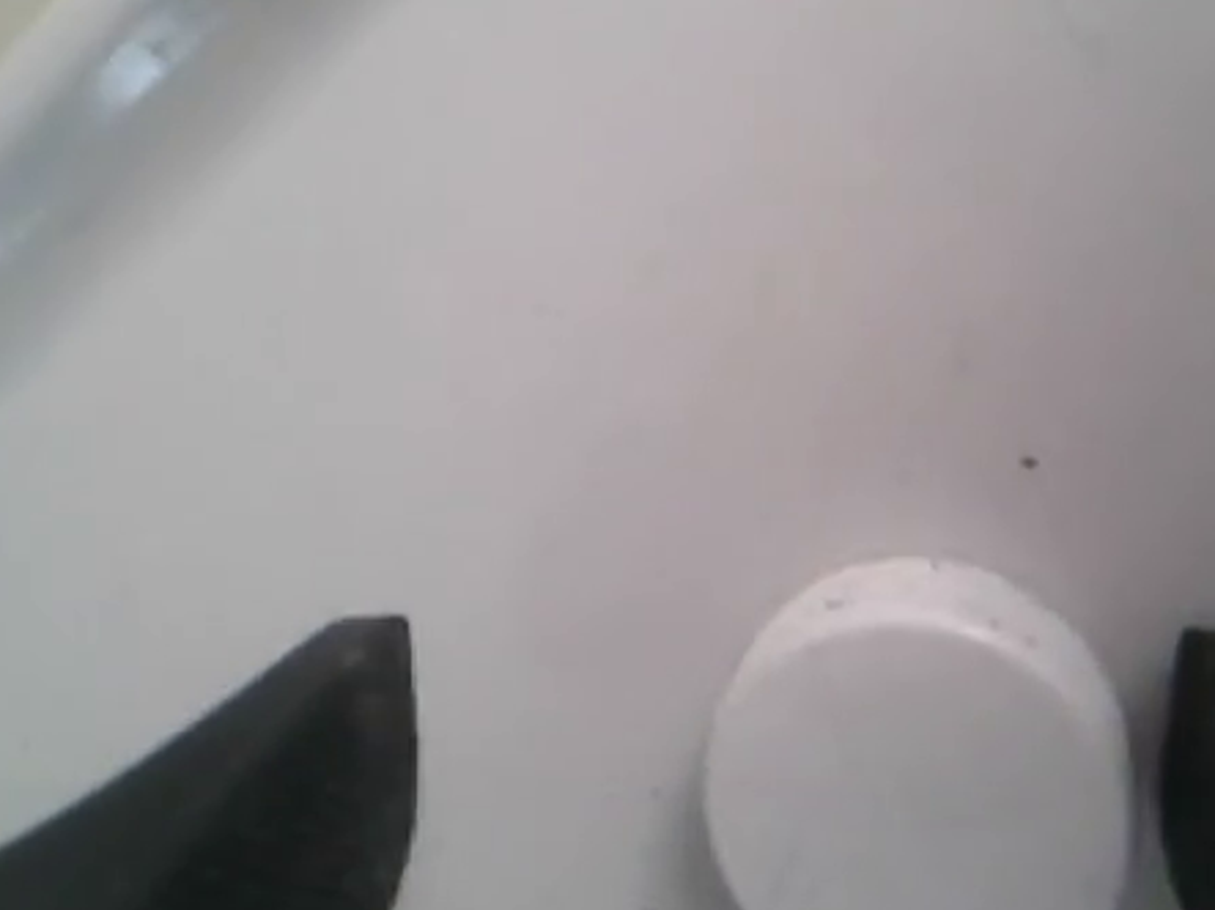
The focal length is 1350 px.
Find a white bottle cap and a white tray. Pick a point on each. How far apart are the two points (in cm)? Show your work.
White bottle cap: pixel (914, 790), depth: about 12.7 cm
White tray: pixel (747, 179), depth: about 13.2 cm
Offset across the image: about 6.0 cm
Depth offset = 13.2 - 12.7 = 0.5 cm
Straight-line distance = sqrt(offset across the image^2 + depth offset^2) = sqrt(6.0^2 + 0.5^2) = 6.0 cm
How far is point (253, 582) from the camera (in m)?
0.154
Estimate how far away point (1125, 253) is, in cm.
12.6
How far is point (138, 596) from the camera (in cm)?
15.7
